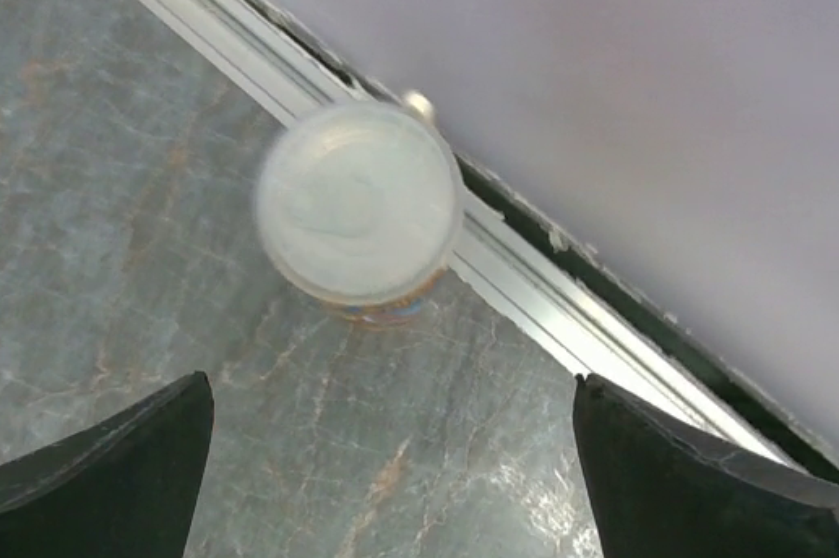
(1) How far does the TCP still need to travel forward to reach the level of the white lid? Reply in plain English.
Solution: 78 mm forward.
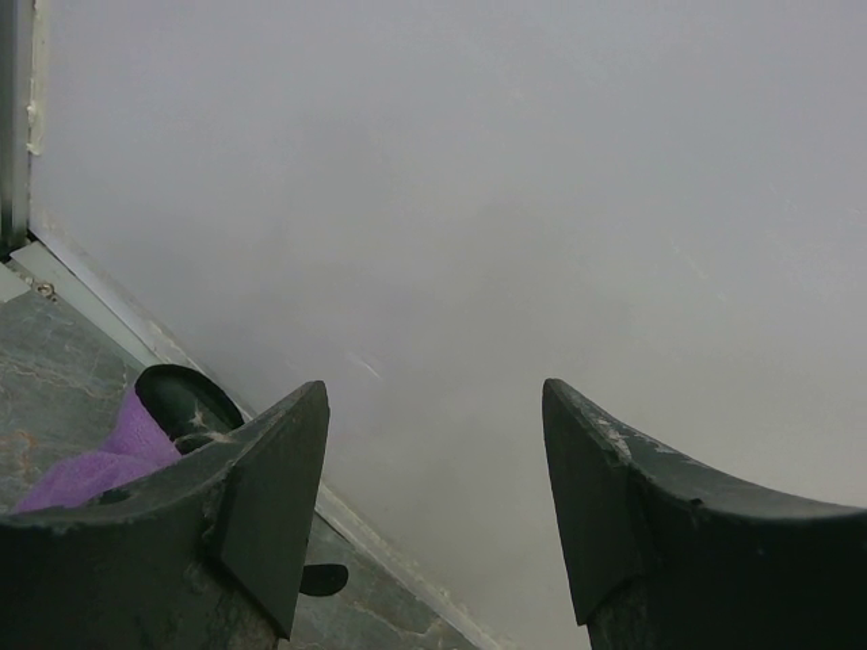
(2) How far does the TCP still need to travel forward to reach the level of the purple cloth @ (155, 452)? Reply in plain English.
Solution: 55 mm forward.
